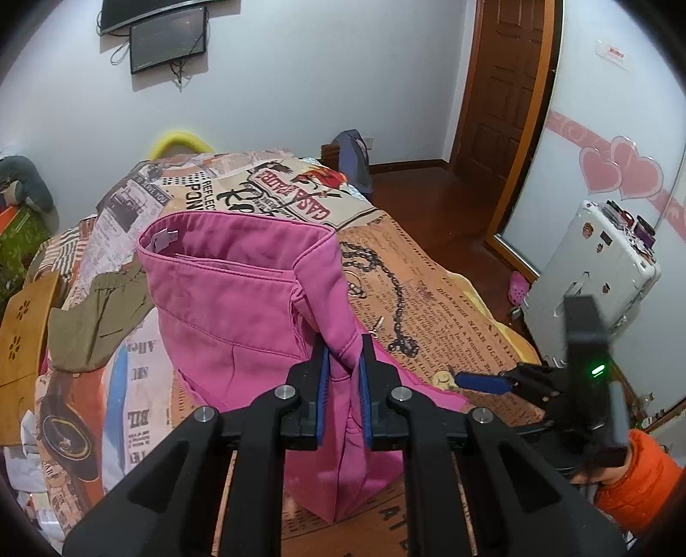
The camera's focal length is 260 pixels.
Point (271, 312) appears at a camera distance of 12 centimetres.
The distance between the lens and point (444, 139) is 201 centimetres.
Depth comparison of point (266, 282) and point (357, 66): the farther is point (357, 66).
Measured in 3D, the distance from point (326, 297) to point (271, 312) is 3 centimetres.
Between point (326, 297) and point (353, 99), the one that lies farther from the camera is point (353, 99).
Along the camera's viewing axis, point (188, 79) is 87 centimetres out.
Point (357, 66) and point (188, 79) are 100 centimetres apart.
